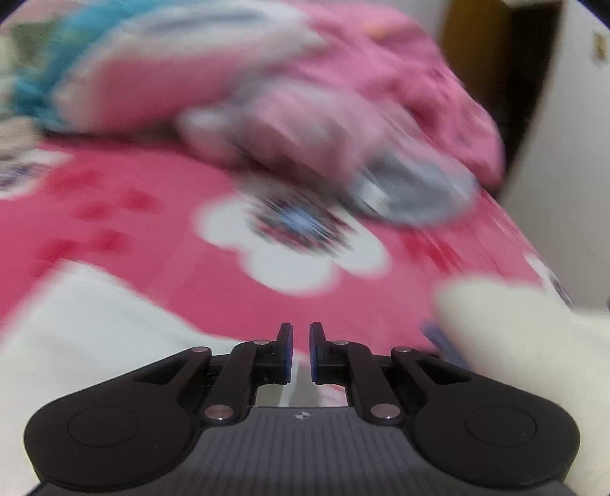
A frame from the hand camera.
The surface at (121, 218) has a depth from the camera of 0.304 m.
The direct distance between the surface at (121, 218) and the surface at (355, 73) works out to 0.520 m.
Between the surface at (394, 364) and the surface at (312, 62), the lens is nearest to the surface at (394, 364).
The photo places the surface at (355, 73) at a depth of 0.496 m.
